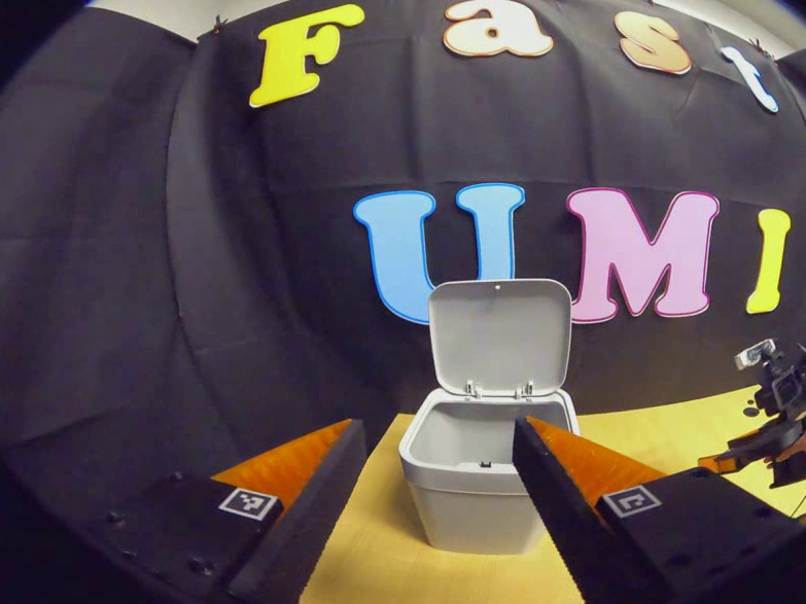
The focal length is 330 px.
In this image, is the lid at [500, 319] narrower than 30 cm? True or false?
true
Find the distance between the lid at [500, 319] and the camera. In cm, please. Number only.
44.5
